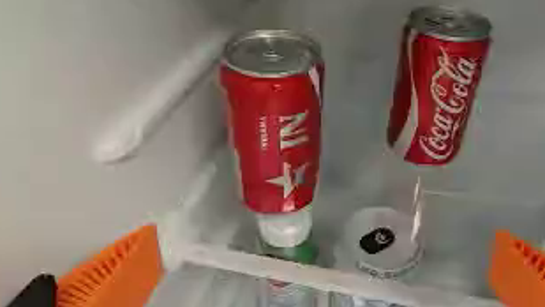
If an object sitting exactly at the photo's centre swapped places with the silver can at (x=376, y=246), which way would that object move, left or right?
Right.
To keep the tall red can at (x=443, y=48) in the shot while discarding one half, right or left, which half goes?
Left.
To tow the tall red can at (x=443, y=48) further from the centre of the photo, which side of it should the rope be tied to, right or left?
Right.
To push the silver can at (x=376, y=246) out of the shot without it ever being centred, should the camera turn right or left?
Left.
